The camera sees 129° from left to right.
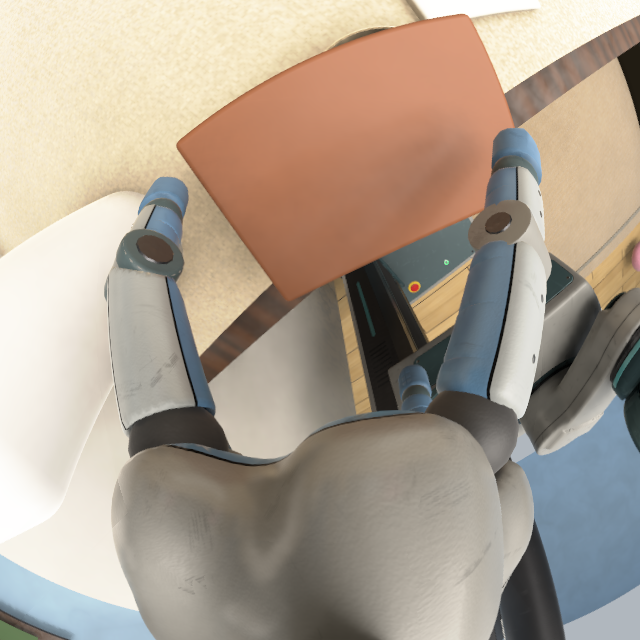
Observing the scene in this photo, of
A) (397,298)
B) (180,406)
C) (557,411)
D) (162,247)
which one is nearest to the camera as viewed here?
(180,406)

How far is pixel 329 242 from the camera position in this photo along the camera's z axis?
156 millimetres

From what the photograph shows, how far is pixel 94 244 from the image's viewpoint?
13.1cm

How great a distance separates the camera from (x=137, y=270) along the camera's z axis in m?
0.06

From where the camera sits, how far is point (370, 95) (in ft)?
0.35

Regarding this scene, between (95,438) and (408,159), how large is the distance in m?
0.38

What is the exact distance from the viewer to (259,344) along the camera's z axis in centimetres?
57.5

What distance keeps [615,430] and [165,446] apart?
4790 millimetres

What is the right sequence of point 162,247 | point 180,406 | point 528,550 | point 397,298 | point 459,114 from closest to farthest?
point 180,406 < point 162,247 < point 459,114 < point 528,550 < point 397,298

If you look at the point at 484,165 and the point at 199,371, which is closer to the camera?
the point at 199,371

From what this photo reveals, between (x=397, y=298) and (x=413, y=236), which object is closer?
(x=413, y=236)

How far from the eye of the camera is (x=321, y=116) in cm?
11.5

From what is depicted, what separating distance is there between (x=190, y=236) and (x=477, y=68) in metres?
0.25

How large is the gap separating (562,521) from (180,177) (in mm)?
4656

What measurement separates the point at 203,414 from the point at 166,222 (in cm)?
6.8

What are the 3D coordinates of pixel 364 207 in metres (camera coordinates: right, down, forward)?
(0.024, -0.061, 0.145)

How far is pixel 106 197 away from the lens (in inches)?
6.96

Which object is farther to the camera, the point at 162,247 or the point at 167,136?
the point at 167,136

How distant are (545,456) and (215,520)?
4670 millimetres

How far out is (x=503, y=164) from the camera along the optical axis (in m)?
0.07

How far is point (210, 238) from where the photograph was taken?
23.2 centimetres

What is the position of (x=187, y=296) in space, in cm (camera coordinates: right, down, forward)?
(-13.4, -2.4, 26.5)

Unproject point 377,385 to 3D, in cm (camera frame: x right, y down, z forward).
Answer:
(9.8, 11.2, 47.2)
